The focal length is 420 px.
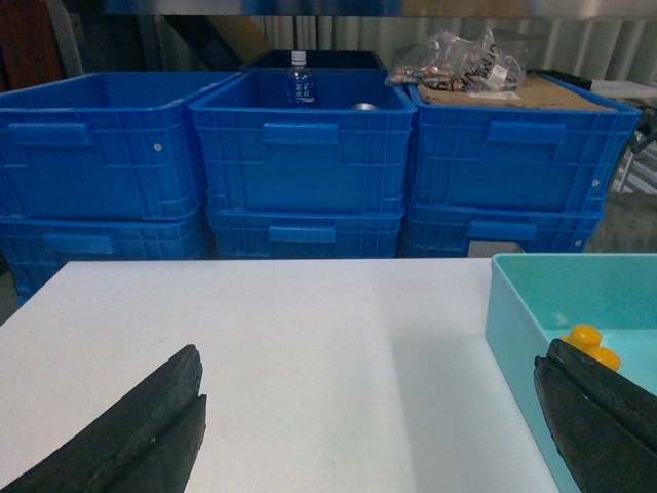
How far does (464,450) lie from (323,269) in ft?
1.029

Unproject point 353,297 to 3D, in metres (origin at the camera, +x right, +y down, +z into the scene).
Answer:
(0.021, 0.053, 0.542)

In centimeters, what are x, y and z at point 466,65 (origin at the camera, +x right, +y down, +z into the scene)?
(24.1, -36.0, 77.2)

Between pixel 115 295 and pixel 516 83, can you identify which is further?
pixel 516 83

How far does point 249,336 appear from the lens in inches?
18.82

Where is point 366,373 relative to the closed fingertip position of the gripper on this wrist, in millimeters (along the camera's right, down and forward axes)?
(22, 97, 327)

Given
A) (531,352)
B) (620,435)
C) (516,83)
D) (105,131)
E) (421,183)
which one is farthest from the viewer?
(516,83)

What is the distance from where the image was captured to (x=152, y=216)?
23.57 inches

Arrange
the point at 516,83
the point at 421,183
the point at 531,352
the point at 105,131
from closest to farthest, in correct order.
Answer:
the point at 531,352 → the point at 105,131 → the point at 421,183 → the point at 516,83

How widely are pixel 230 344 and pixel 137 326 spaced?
0.123 meters

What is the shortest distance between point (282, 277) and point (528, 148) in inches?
16.09

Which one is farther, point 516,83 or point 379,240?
point 516,83

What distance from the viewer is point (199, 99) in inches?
24.10

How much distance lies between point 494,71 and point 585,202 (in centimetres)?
30.3

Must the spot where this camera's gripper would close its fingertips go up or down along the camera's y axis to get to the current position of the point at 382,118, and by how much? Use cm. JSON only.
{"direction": "up", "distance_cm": 21.2}

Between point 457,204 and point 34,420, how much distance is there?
1.975 ft

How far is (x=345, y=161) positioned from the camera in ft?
1.964

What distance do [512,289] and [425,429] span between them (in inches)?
5.93

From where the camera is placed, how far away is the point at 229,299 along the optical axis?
0.538 metres

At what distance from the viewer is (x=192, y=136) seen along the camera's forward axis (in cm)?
59.9

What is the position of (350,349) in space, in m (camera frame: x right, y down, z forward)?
(0.014, 0.102, 0.459)

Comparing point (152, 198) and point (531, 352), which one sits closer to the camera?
point (531, 352)

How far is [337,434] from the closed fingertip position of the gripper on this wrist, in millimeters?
296

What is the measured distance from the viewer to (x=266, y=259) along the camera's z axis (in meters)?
0.687

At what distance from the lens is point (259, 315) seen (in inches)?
20.08

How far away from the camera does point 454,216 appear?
67.6cm

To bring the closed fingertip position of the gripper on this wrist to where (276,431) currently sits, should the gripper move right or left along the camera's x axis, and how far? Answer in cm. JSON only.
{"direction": "left", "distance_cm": 6.3}
